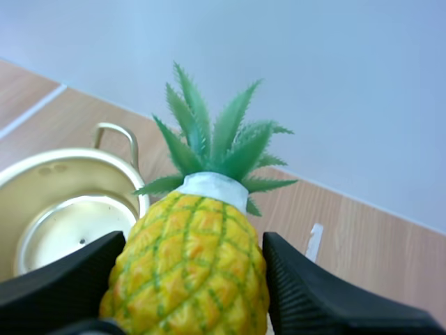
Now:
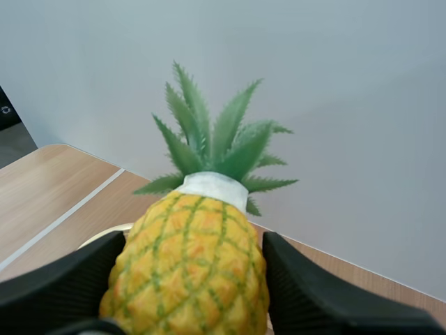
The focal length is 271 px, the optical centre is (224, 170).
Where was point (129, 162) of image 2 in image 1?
[70, 76]
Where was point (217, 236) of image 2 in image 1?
moved
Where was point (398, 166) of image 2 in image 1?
[428, 58]
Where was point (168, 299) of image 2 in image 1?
moved
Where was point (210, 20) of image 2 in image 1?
out of view
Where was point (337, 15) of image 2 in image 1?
out of view
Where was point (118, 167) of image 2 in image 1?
[58, 84]
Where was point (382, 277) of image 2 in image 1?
[373, 207]
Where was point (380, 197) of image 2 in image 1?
[390, 108]
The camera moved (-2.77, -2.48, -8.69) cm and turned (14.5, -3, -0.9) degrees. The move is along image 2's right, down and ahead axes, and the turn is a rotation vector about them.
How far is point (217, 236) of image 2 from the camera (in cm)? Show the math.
In image 1: it moved, so can't triangulate
Depth ~ 8.8 cm
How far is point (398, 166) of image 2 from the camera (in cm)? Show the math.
In image 1: (428, 58)
Lens distortion: small
Without the rotation = (428, 58) rotated by (-14.5, 3, 0.9) degrees = (437, 132)
Parallax in x = 437 - 398 = 39 px
Pixels from centre = 437 - 224 = 213 px
Depth = (focal length * move right - pixels from centre * move ahead) / parallax = (271 * (-2.77) - 213 * (-8.69)) / 39 = (-750.67 - (-1850.97)) / 39 = 1100.3 / 39 = 28.2 cm
